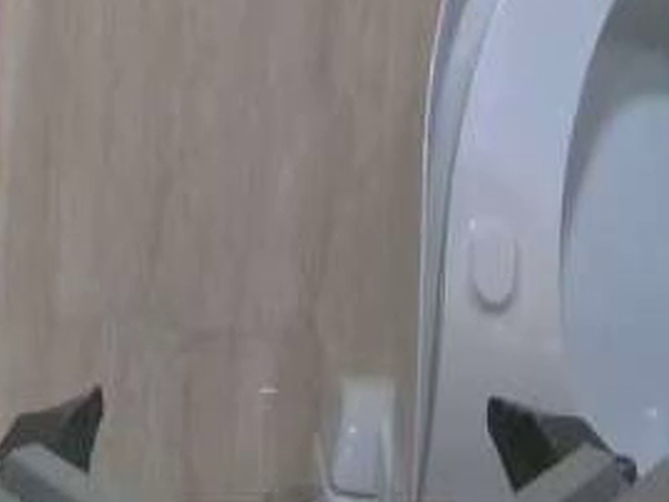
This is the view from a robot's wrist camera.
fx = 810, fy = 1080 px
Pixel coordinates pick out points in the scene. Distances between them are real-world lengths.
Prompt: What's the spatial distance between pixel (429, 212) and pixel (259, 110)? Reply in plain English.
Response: Approximately 35.0 centimeters.

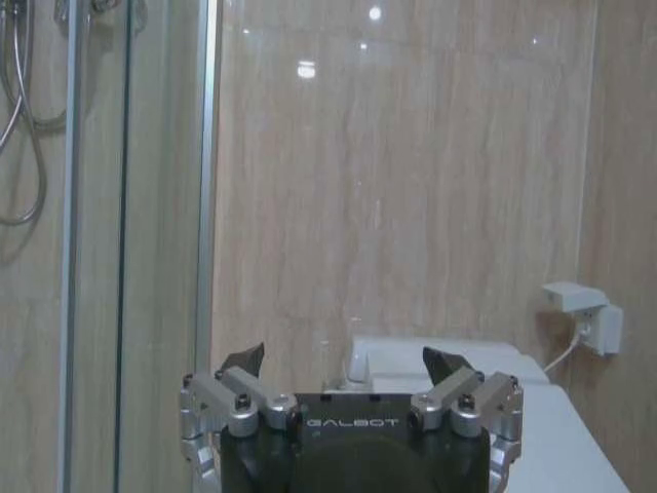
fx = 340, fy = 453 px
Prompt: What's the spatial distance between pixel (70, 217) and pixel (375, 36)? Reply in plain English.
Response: Approximately 81.2 centimeters.

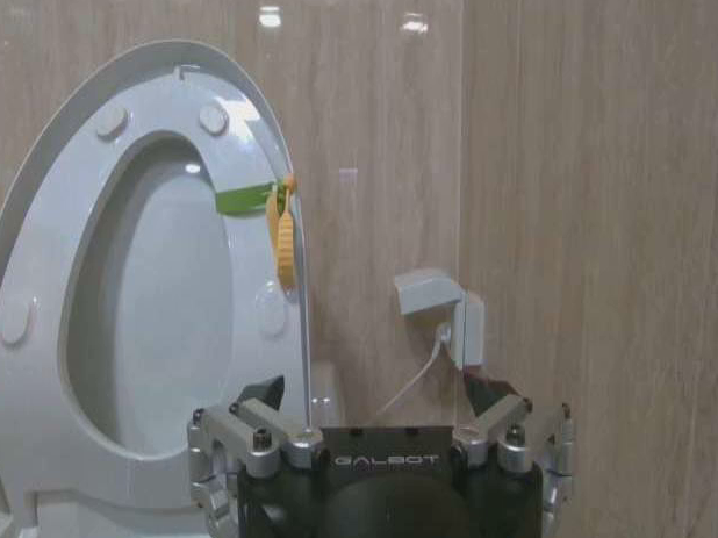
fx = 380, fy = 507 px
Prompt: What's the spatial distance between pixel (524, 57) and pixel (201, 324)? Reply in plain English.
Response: Approximately 57.9 centimeters.

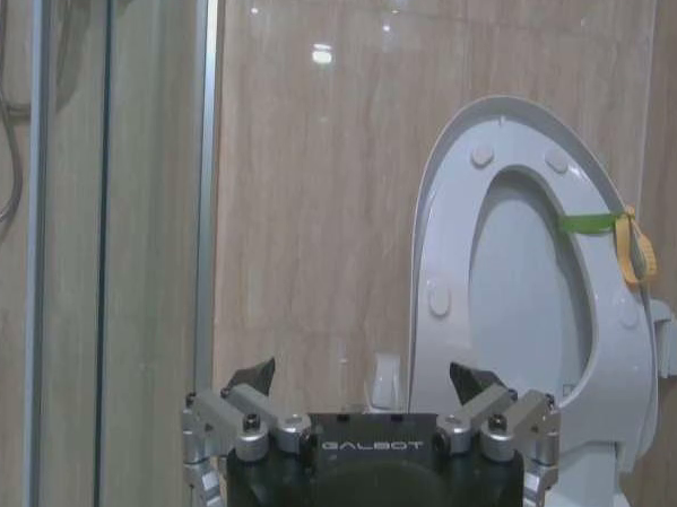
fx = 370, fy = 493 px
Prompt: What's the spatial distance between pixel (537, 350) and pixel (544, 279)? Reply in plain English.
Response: Approximately 9.3 centimeters.

